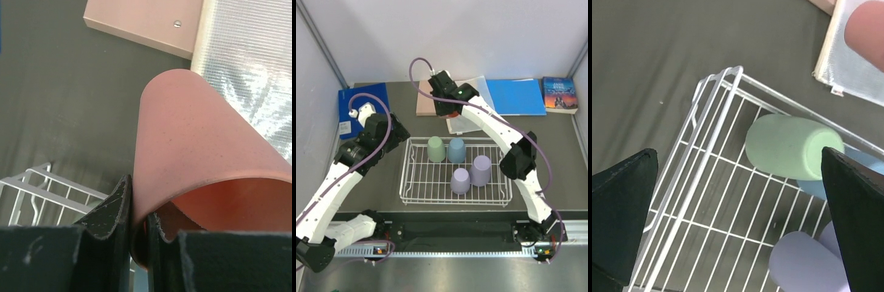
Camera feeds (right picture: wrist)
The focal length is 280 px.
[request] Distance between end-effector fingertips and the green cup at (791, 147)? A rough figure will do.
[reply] 14 centimeters.
